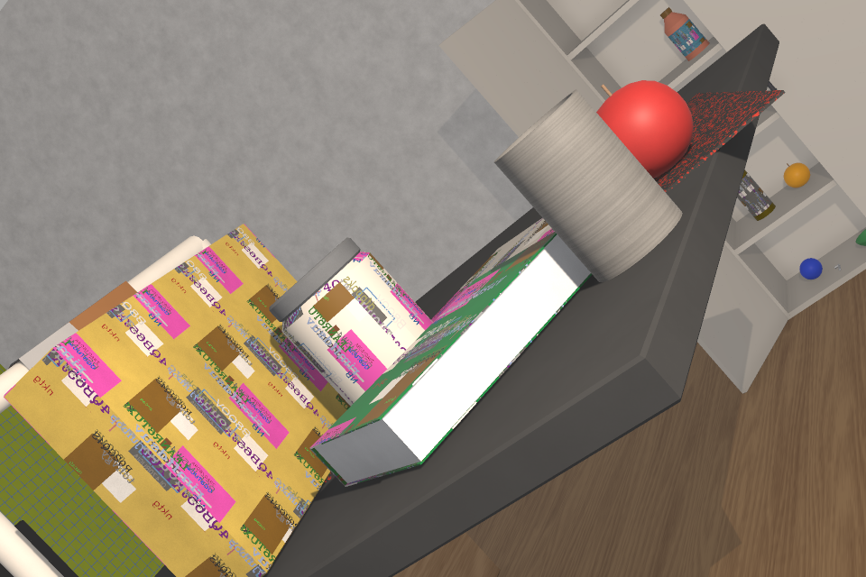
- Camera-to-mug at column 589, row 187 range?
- 0.612 metres
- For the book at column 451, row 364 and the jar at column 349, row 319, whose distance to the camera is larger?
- The jar
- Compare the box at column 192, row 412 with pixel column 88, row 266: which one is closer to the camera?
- The box at column 192, row 412
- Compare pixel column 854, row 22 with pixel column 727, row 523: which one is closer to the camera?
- Pixel column 727, row 523
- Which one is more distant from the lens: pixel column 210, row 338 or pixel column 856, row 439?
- Pixel column 856, row 439
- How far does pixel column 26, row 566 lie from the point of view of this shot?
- 0.807 metres
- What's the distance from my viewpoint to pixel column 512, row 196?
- 3.934 metres
